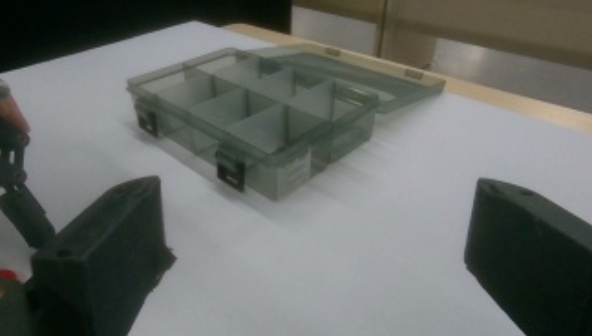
(1) Not the pixel distance, the real one: how far is the surface at x=340, y=90 from the surface at x=17, y=178?
(1) 255 millimetres
(2) 501 millimetres
(3) 986 millimetres
Solution: 1
(2) How far into the scene is the surface at x=424, y=139, counting from the camera?
(1) 208 millimetres
(2) 362 millimetres
(3) 1093 millimetres
(4) 629 millimetres
Solution: 2
(3) How far is the surface at x=340, y=90 from where the picture was taken?
(1) 358 millimetres
(2) 768 millimetres
Solution: 1
(4) Could you estimate how far the surface at x=214, y=274 is from the camera?
(1) 123 millimetres
(2) 230 millimetres
Solution: 2
(5) Say which is more distant from the camera: the surface at x=17, y=178 or the surface at x=428, y=66.
(1) the surface at x=17, y=178
(2) the surface at x=428, y=66
Solution: 2
